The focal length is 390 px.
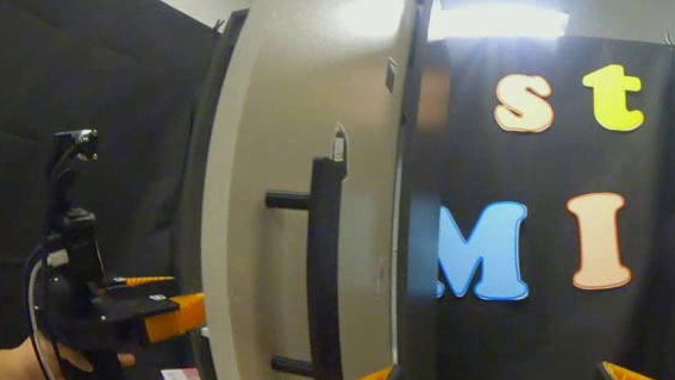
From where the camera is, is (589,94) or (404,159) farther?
(589,94)

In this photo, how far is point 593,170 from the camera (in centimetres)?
82.9

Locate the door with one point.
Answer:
(306,119)

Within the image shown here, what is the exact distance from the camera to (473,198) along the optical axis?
0.953 m

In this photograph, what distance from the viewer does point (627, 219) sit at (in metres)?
0.744

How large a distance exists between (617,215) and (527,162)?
11.64 inches

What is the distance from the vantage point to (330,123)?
280 mm

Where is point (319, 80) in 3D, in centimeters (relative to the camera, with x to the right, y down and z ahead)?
(-1.7, -8.5, 25.8)

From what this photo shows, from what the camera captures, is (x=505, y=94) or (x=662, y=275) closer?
(x=662, y=275)

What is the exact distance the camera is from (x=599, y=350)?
69.6 centimetres

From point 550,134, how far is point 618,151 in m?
0.205

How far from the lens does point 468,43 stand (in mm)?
1134

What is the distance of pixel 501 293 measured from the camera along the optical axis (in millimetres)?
850

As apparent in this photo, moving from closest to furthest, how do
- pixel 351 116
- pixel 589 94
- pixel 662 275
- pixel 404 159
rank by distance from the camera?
pixel 351 116
pixel 404 159
pixel 662 275
pixel 589 94

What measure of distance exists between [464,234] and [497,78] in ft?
1.850

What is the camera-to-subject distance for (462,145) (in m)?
1.013

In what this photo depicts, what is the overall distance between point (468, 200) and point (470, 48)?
1.972ft

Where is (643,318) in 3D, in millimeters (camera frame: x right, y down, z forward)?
(719, 380, 654)
